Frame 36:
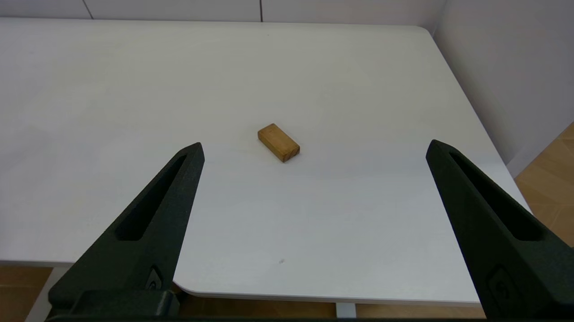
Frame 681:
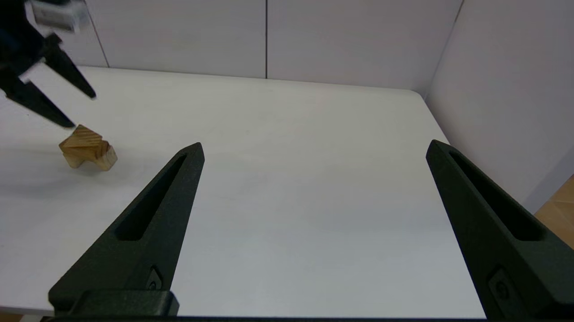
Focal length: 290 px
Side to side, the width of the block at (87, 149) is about 0.072 m.
